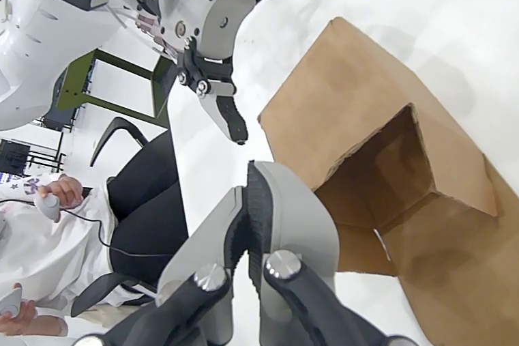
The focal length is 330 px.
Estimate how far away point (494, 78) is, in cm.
18.4
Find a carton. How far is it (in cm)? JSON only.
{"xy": [418, 206], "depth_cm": 20.6}
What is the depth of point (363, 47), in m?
0.166
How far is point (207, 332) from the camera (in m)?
0.081
